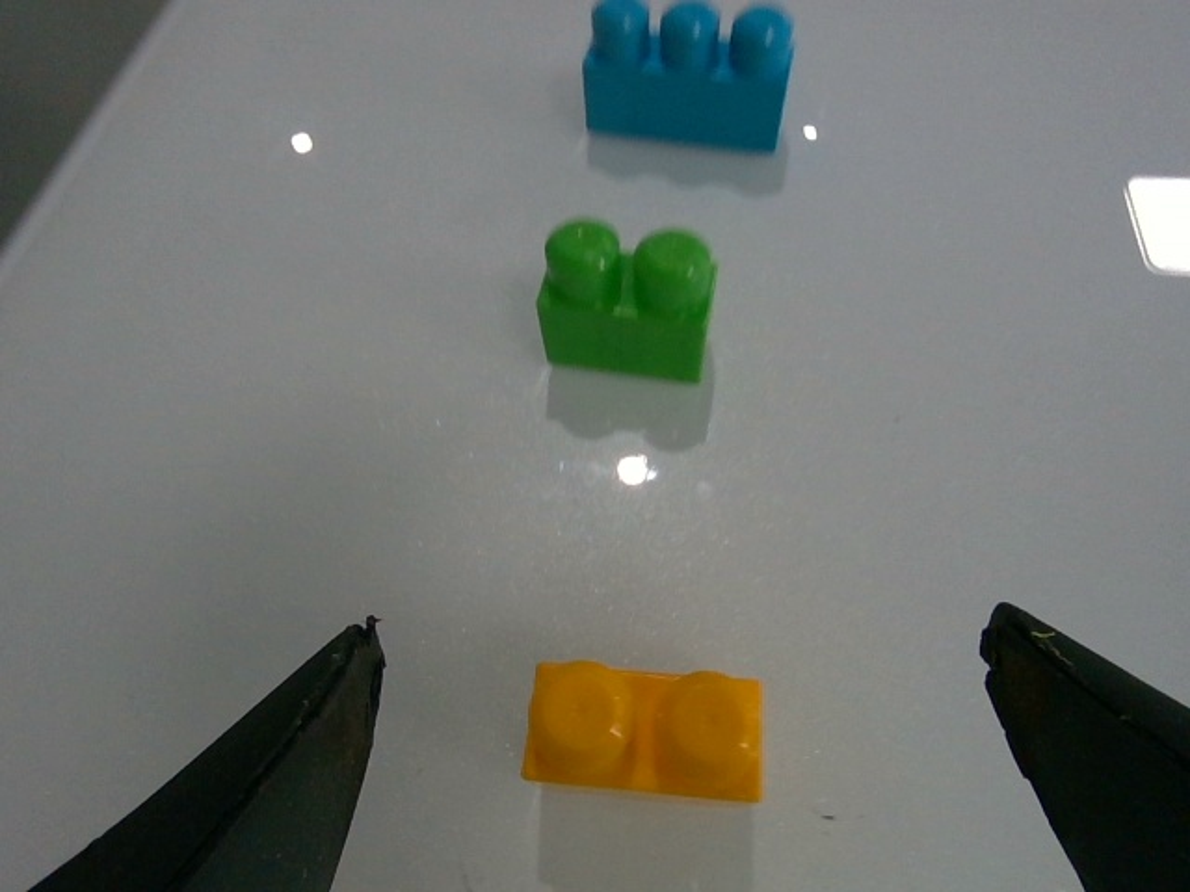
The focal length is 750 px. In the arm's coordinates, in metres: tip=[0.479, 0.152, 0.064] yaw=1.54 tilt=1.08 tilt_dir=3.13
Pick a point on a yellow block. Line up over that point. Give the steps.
Yellow block: at (646, 734)
Spot straight below the gripper: (635, 752)
Error right in the image: about 0.003 m
Error up in the image: about 0.004 m
Image right, in the arm's axes = (cos(yaw), sin(yaw)) = (cos(1.54), sin(1.54)) = (0.031, 1.000)
Image up, in the arm's axes = (-sin(yaw), cos(yaw)) = (-1.000, 0.031)
Move = error right * image right + error up * image up = 0.003 * (0.031, 1.000) + 0.004 * (-1.000, 0.031) = (-0.004, 0.003) m
Goal = tip + move = (0.479, 0.152) + (-0.004, 0.003) = (0.475, 0.155) m
Length of the move = sqrt((-0.004)^2 + 0.003^2) = 0.005 m
Lined up before moving (within 0.02 m)? 0.005 < 0.02, so yes
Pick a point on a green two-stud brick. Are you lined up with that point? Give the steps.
Green two-stud brick: at (627, 303)
Spot straight below the gripper: (635, 752)
Error right in the image: about 0.000 m
Error up in the image: about 0.155 m
Image right, in the arm's axes = (cos(yaw), sin(yaw)) = (cos(1.54), sin(1.54)) = (0.031, 1.000)
Image up, in the arm's axes = (-sin(yaw), cos(yaw)) = (-1.000, 0.031)
Move = error right * image right + error up * image up = 0.000 * (0.031, 1.000) + 0.155 * (-1.000, 0.031) = (-0.155, 0.005) m
Goal = tip + move = (0.479, 0.152) + (-0.155, 0.005) = (0.324, 0.157) m
Length of the move = sqrt((-0.155)^2 + 0.005^2) = 0.155 m
Lined up (within 0.02 m)? 0.155 >= 0.02, so no
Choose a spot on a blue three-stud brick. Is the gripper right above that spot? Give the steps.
Blue three-stud brick: at (688, 77)
Spot straight below the gripper: (635, 752)
Error right in the image: about 0.030 m
Error up in the image: about 0.291 m
Image right, in the arm's axes = (cos(yaw), sin(yaw)) = (cos(1.54), sin(1.54)) = (0.031, 1.000)
Image up, in the arm's axes = (-sin(yaw), cos(yaw)) = (-1.000, 0.031)
Move = error right * image right + error up * image up = 0.030 * (0.031, 1.000) + 0.291 * (-1.000, 0.031) = (-0.290, 0.039) m
Goal = tip + move = (0.479, 0.152) + (-0.290, 0.039) = (0.189, 0.191) m
Length of the move = sqrt((-0.290)^2 + 0.039^2) = 0.293 m
Lined up (within 0.02 m)? 0.293 >= 0.02, so no
